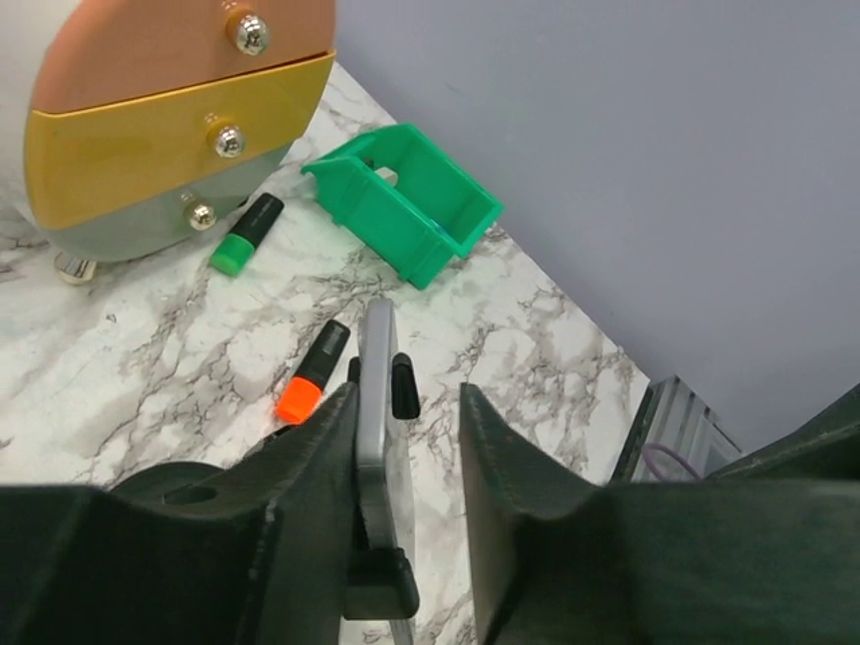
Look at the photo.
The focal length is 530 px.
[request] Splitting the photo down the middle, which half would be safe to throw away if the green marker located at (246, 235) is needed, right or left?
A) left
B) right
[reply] B) right
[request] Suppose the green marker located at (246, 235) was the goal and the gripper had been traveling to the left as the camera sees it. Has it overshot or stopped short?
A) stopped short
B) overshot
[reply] A) stopped short
